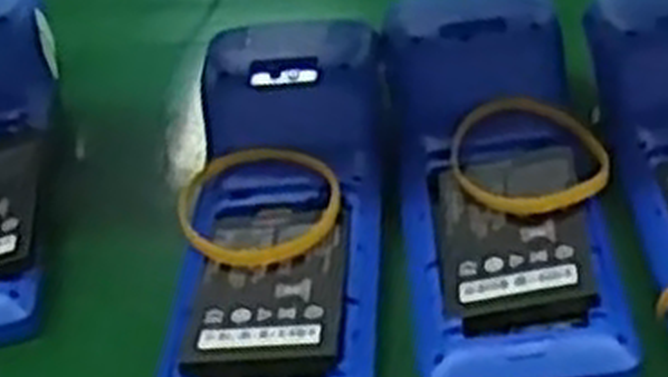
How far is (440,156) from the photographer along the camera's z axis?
551 millimetres

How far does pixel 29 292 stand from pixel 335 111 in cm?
15.1

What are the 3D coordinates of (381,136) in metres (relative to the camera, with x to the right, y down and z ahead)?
(0.021, -0.023, 0.563)

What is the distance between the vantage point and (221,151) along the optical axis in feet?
1.858

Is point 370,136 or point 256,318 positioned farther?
point 370,136

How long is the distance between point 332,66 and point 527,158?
0.098 meters

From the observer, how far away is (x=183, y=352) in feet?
1.548

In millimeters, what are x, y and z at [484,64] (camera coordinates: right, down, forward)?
(67, -56, 566)

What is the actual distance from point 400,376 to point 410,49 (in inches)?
6.26

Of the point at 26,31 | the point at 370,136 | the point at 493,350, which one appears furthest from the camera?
the point at 26,31

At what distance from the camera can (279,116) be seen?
1.861 ft

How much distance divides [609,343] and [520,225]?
66mm

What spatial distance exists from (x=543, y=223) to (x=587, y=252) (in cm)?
2.6

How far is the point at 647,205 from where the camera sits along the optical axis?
51.5 centimetres

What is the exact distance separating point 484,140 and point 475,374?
122mm

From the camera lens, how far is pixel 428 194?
53.8cm

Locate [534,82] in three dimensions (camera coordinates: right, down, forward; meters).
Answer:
(0.090, -0.047, 0.564)

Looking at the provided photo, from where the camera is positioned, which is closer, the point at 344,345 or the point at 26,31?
the point at 344,345

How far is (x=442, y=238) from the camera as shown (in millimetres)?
510

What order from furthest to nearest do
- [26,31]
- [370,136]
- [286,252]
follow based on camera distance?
1. [26,31]
2. [370,136]
3. [286,252]

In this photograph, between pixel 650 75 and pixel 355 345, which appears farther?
pixel 650 75

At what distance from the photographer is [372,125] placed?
565 millimetres

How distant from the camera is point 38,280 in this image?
1.761 feet
